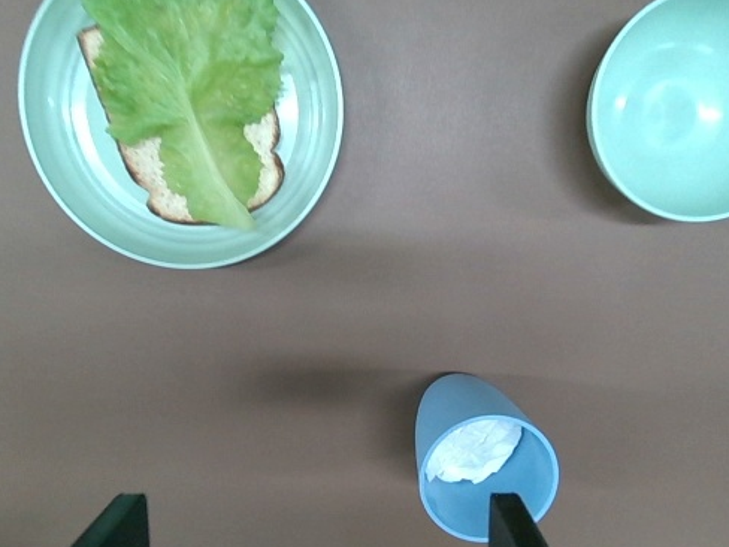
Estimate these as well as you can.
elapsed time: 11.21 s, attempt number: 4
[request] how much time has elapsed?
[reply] 11.21 s have elapsed.
[request] At what distance from the camera does point column 293, row 160 appear, in millimeters? No need to be exact.
[reply] 382 millimetres.
[request] What distance is the point at column 484, row 458 from the camera at, in millimeters? No need to be exact.
[reply] 376 millimetres.
[request] Quick one: point column 238, row 478 or the green plate at column 56, row 145, which is farther out from the camera?
[reply] Point column 238, row 478.
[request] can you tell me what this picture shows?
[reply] a top-down view of a mint plate with bread and lettuce on it, a mint bowl, and a blue cup with something white and crumpled inside, with dark gripper tips at the bottom edge.
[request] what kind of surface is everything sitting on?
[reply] it's all on a plain, smooth grayish-brown surface.
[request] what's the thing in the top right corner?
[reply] a mint green bowl
